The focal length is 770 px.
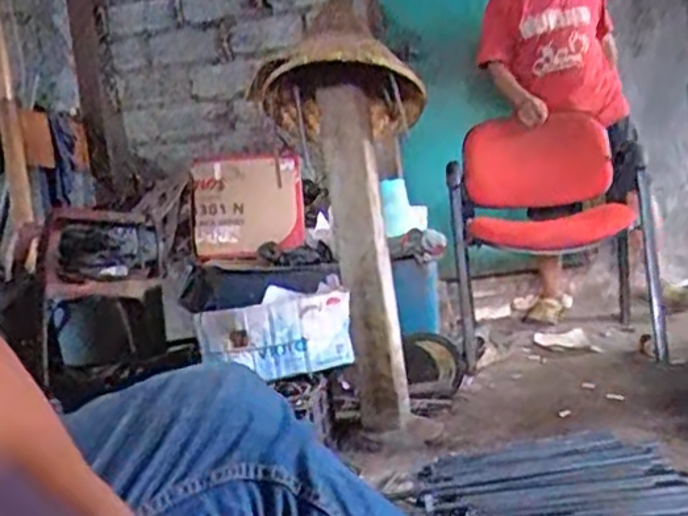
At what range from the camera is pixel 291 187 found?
2.372 meters

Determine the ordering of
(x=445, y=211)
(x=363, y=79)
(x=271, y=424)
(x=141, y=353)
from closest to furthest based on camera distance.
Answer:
(x=271, y=424)
(x=363, y=79)
(x=141, y=353)
(x=445, y=211)

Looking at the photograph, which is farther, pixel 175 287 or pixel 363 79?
pixel 175 287

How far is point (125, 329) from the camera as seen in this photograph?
252.8 centimetres

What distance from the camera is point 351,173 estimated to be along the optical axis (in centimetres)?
181.3

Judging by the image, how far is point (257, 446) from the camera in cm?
56.9

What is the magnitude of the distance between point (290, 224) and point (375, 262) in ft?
1.747

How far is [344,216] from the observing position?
1.776 metres

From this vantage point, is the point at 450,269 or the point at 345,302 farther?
the point at 450,269

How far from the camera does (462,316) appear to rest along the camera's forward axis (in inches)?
115.44

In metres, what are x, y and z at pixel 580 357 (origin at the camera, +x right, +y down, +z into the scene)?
(0.749, 0.314, 2.410)

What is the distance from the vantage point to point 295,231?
2.299m

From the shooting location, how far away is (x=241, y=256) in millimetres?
2300

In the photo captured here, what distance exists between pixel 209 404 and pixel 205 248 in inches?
72.62

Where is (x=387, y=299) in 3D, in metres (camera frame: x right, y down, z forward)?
(0.102, 0.098, 1.806)

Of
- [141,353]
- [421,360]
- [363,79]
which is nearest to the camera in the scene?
[363,79]

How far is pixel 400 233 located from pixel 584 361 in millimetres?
743

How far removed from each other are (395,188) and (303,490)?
1.767m

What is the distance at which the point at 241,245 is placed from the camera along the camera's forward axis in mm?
2310

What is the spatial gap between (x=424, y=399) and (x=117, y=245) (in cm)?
100.9

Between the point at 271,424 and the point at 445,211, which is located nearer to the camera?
the point at 271,424

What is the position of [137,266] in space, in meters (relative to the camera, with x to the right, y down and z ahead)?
(-0.612, 0.025, 2.295)

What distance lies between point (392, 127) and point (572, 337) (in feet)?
3.780
